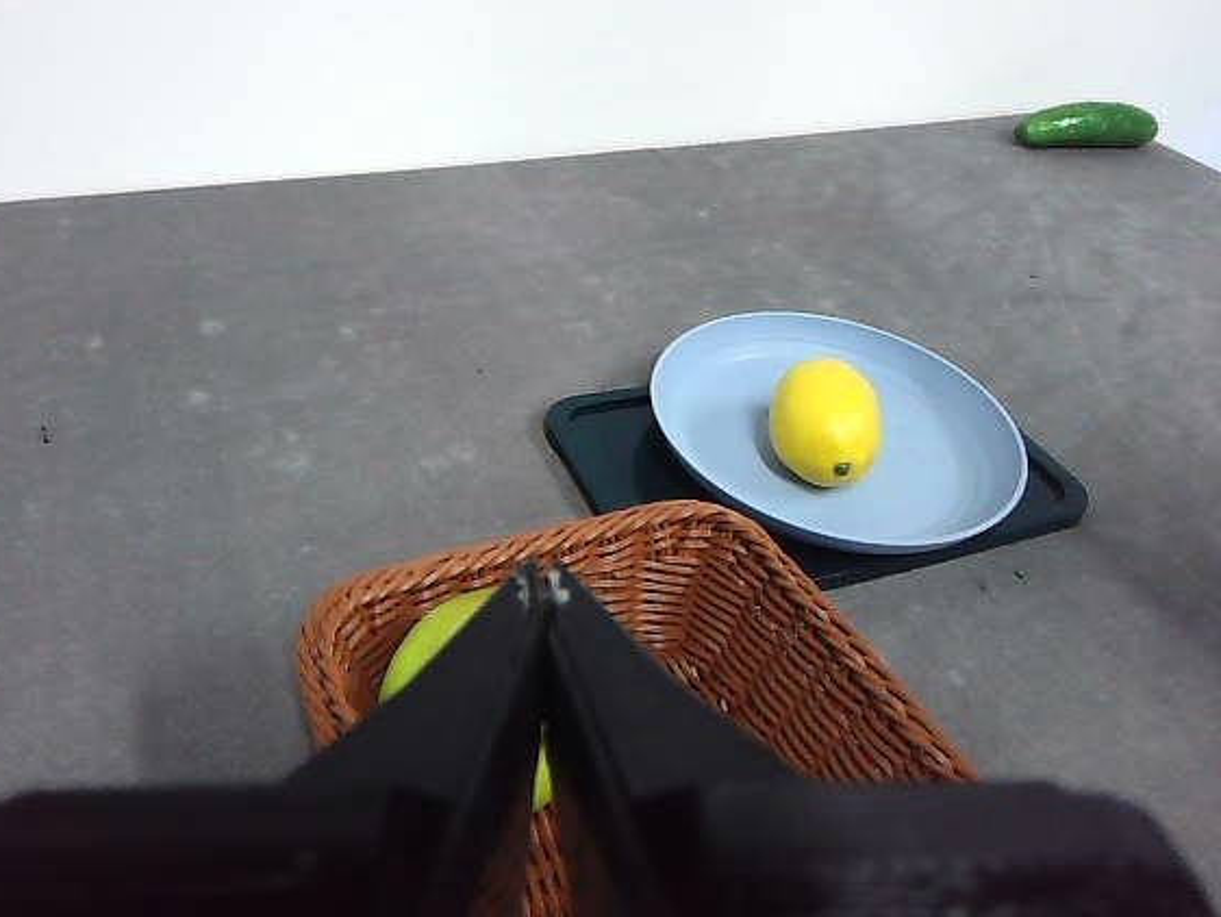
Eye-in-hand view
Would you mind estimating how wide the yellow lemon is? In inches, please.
I'd say 2.2 in.
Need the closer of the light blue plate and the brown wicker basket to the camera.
Going with the brown wicker basket.
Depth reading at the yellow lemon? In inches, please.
Roughly 19.6 in.
